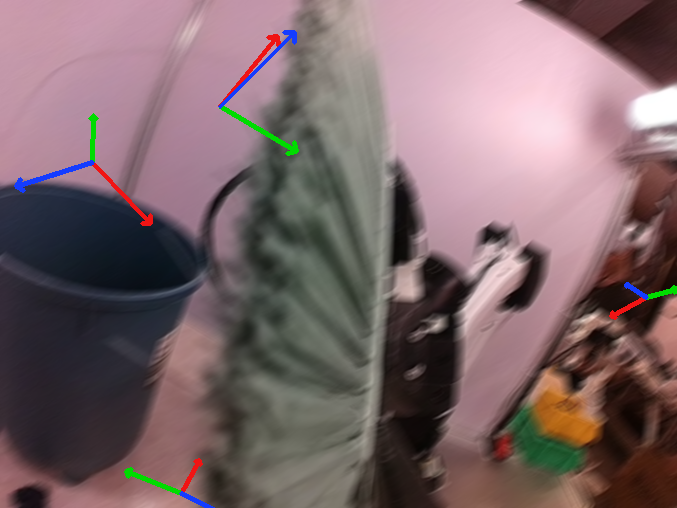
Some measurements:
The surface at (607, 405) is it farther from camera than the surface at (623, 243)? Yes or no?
Yes.
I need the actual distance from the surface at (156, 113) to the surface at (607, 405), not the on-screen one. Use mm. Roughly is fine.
Approx. 4521 mm.
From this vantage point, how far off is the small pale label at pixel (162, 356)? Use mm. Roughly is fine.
Approx. 318 mm.
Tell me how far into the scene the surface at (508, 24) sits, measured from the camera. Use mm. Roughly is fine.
Approx. 625 mm.
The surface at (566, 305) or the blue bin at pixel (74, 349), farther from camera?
The surface at (566, 305).
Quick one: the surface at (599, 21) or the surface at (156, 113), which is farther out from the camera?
The surface at (599, 21).
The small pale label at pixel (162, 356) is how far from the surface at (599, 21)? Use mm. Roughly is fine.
Approx. 3144 mm.
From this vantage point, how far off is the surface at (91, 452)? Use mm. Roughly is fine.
Approx. 281 mm.
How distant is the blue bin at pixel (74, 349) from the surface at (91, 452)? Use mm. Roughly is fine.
Approx. 149 mm.
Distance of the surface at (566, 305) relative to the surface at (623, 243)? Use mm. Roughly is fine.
Approx. 185 mm.
